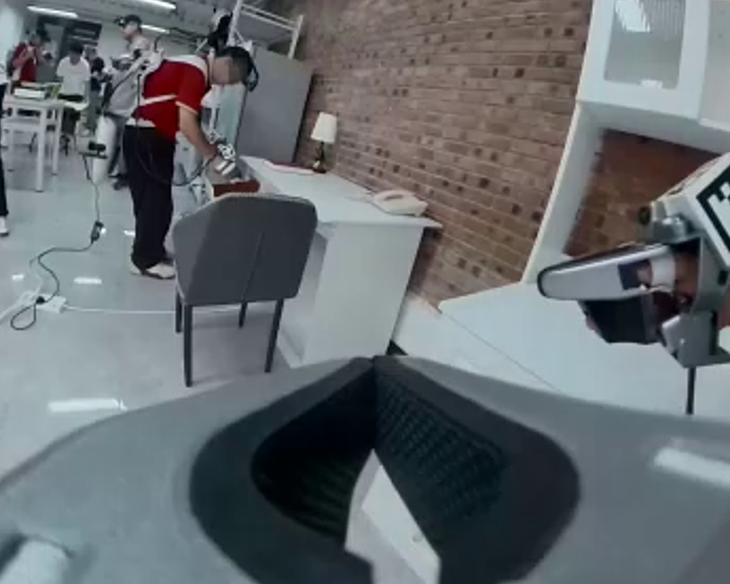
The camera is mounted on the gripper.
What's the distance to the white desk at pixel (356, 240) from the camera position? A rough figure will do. 1.15 m or so.
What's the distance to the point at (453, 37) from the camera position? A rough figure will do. 1.15 m or so.
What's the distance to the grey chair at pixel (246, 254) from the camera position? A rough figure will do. 0.90 m or so.
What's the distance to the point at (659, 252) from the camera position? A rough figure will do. 0.19 m or so.
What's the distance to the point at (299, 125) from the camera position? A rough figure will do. 2.35 m or so.
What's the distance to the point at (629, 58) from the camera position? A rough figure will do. 0.48 m or so.
